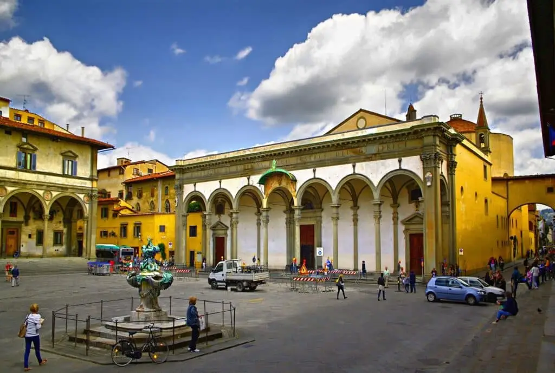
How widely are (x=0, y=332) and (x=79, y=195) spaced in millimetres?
31596

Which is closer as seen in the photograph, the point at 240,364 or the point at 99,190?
the point at 240,364

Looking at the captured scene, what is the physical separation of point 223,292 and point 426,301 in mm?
10438

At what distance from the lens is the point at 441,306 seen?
1928 centimetres

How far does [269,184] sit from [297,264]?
650 cm

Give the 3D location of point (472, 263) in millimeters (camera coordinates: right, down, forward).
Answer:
(14219, 5640, 34250)

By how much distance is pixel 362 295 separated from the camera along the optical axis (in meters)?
23.1

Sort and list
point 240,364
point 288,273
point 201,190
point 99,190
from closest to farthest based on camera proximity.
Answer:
point 240,364, point 288,273, point 201,190, point 99,190

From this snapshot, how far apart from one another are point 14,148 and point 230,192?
17916 mm

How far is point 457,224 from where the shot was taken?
30.8 meters

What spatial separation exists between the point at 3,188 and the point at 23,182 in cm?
177

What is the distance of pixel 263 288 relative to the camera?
27.1 meters

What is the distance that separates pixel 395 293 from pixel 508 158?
118ft

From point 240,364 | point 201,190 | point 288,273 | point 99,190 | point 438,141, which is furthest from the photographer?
point 99,190

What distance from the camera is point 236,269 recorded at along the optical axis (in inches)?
1059

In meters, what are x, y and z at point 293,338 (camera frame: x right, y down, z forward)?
(0.43, 4.09, 12.65)

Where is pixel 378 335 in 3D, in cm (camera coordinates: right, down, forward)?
(281, 415, 1310)

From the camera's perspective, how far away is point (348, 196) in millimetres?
35656

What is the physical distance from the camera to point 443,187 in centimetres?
3014

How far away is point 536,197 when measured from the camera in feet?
140

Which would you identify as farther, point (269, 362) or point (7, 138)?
point (7, 138)

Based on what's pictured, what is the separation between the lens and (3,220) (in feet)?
132

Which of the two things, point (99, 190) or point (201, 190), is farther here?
point (99, 190)
